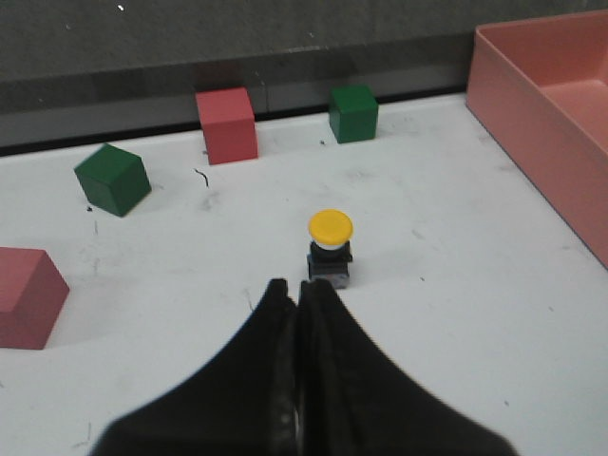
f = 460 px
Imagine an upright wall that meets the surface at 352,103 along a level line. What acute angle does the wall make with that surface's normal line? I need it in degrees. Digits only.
4

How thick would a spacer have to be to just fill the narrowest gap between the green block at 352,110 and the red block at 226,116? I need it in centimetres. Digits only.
10

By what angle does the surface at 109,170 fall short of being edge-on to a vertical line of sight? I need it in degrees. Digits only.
89

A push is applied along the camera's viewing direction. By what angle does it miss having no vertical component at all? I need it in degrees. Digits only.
50

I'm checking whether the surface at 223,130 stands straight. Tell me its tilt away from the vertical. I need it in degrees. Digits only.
0

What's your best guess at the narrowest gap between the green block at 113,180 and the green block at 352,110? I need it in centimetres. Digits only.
22

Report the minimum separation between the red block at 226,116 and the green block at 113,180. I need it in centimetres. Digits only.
7

